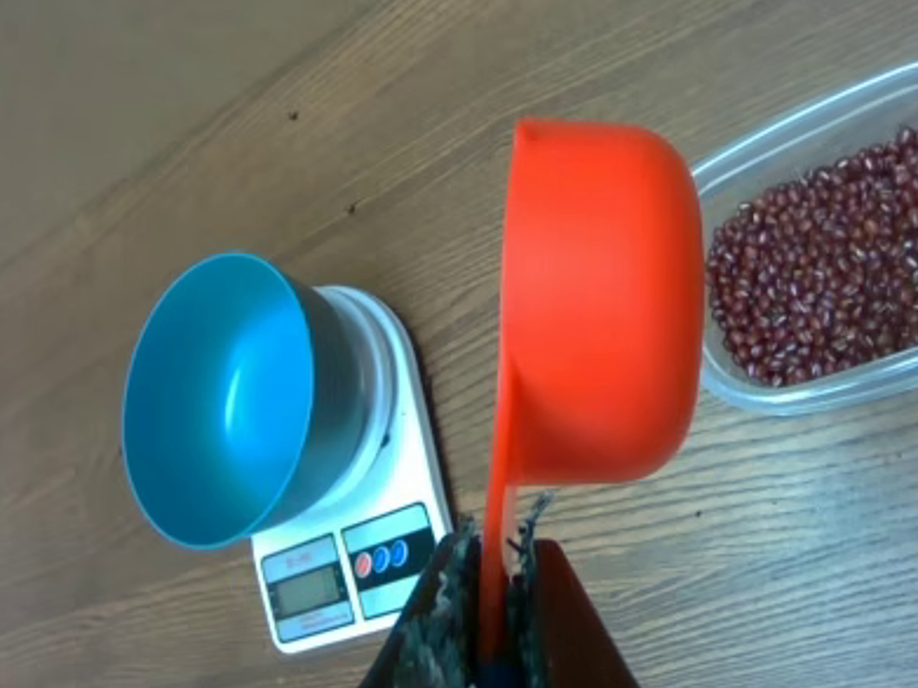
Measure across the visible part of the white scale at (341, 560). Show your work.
Real span ≈ 19.9 cm
Edges: (321, 644), (404, 331)
Span in the image = √((404 − 321)² + (644 − 331)²) = 324 px
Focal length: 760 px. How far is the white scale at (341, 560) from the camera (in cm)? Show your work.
Distance = focal length × real span ÷ span in the image = 760 × 19.9 ÷ 324 = 46.7 cm
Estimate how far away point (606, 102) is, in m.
0.46
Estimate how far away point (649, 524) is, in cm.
39.1
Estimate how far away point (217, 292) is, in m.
0.48
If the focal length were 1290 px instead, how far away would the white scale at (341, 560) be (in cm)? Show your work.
Distance = focal length × real span ÷ span in the image = 1290 × 19.9 ÷ 324 = 79.2 cm
